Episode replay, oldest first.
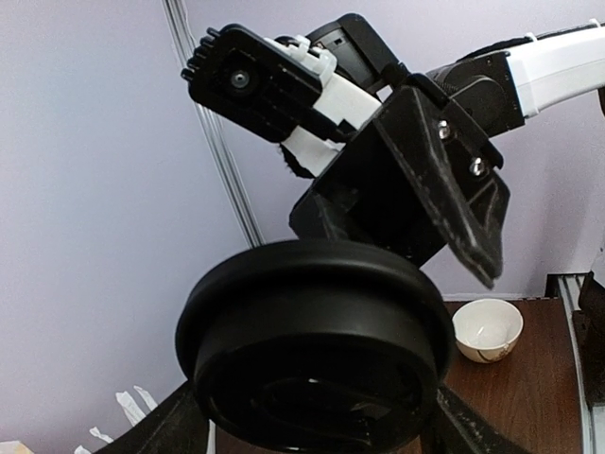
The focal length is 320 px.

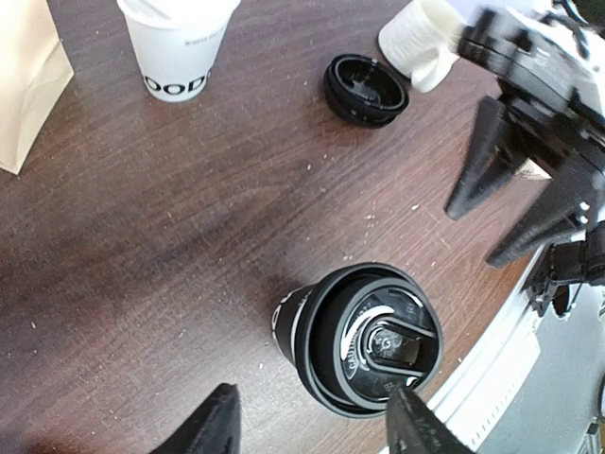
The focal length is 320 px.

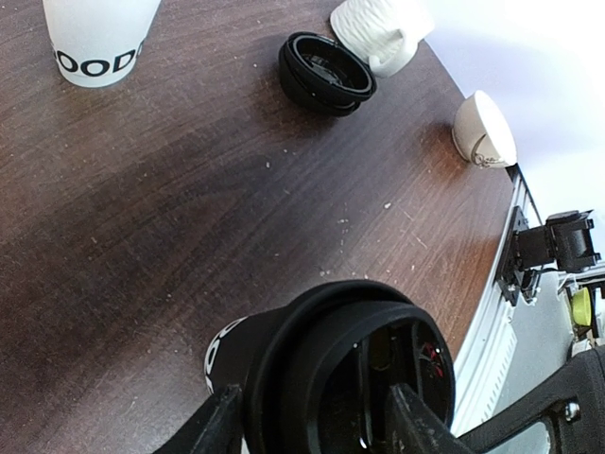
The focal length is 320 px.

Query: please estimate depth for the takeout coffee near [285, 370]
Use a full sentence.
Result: The takeout coffee near [285, 370] is at a depth of 9.4 centimetres.
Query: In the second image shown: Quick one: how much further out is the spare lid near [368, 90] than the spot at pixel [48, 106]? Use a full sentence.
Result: The spare lid near [368, 90] is farther from the camera than the spot at pixel [48, 106] by 11.3 centimetres.
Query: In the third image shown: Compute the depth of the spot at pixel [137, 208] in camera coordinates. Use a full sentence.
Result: Measured from the camera, the spot at pixel [137, 208] is 17.2 centimetres away.
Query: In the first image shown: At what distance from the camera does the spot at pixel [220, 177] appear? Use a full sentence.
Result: The spot at pixel [220, 177] is at a depth of 78.7 centimetres.
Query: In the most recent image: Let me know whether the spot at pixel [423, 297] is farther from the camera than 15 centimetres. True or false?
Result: true
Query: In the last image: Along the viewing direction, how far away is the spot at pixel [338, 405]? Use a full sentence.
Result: From the lens, the spot at pixel [338, 405] is about 9.9 centimetres away.
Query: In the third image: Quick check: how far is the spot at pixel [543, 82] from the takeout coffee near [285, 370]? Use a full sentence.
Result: Going straight from the spot at pixel [543, 82] to the takeout coffee near [285, 370] covers 64.6 centimetres.
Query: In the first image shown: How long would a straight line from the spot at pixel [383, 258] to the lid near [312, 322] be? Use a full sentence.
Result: Going straight from the spot at pixel [383, 258] to the lid near [312, 322] covers 2.2 centimetres.
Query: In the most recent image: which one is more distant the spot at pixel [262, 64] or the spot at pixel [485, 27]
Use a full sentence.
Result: Comparing the spot at pixel [262, 64] with the spot at pixel [485, 27], the object at greater depth is the spot at pixel [485, 27].
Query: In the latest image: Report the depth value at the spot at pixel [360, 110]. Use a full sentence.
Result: The estimated depth of the spot at pixel [360, 110] from the camera is 30.8 centimetres.
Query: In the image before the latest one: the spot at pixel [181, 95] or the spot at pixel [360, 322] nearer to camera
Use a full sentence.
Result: Measured from the camera, the closer of the spot at pixel [181, 95] and the spot at pixel [360, 322] is the spot at pixel [360, 322].
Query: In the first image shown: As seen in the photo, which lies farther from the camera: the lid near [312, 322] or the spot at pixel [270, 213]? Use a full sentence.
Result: Between the lid near [312, 322] and the spot at pixel [270, 213], the object deeper in the scene is the spot at pixel [270, 213].
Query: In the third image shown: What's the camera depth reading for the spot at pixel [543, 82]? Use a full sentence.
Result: The distance between the lens and the spot at pixel [543, 82] is 43.6 centimetres.
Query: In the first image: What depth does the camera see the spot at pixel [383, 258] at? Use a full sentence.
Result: The z-distance from the camera to the spot at pixel [383, 258] is 7.2 centimetres.
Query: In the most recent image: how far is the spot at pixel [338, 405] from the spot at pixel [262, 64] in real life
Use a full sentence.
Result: From the spot at pixel [262, 64] to the spot at pixel [338, 405] it is 26.4 centimetres.
